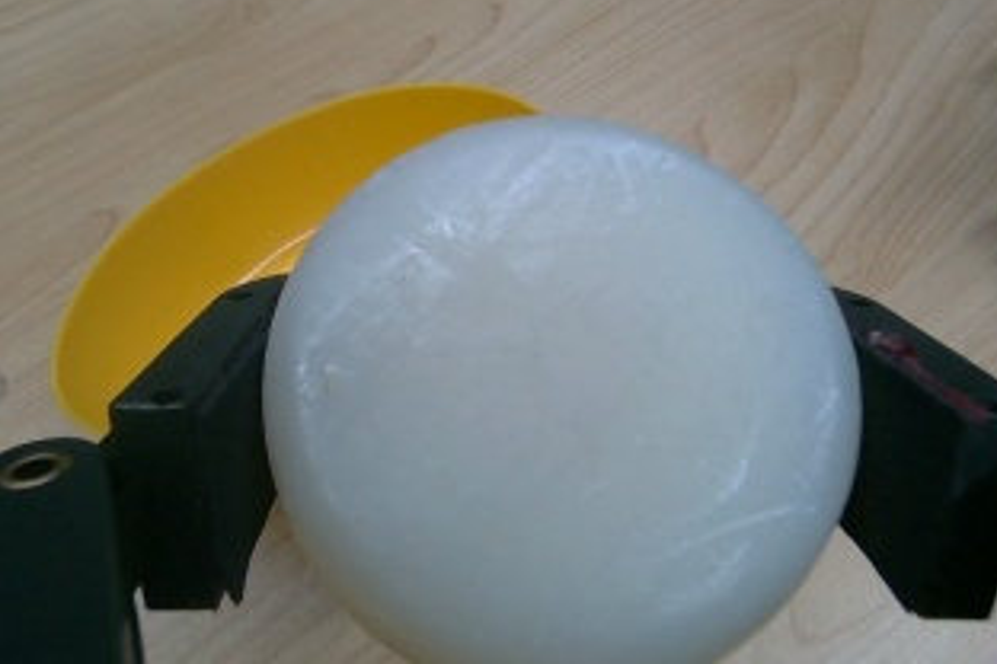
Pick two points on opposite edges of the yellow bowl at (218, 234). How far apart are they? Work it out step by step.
True span ≈ 11.1 cm
Opposite edges: (52, 373), (433, 88)
Span in the image = √((433 - 52)² + (373 - 88)²) = 476 px
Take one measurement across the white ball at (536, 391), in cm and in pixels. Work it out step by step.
True span ≈ 6.2 cm
Opposite edges: (266, 391), (857, 391)
Span in the image = 857 - 266 = 591 px
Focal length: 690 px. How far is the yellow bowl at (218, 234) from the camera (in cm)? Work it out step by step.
Depth = focal length × true span / span in the image = 690 × 11.1 / 476 = 16.1 cm
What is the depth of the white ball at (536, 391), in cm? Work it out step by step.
Depth = focal length × true span / span in the image = 690 × 6.2 / 591 = 7.2 cm
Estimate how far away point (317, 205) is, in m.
0.186
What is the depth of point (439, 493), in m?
0.066
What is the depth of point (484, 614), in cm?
6.3
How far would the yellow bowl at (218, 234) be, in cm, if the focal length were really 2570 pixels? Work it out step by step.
Depth = focal length × true span / span in the image = 2570 × 11.1 / 476 = 59.9 cm
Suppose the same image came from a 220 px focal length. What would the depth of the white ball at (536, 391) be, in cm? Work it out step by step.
Depth = focal length × true span / span in the image = 220 × 6.2 / 591 = 2.3 cm
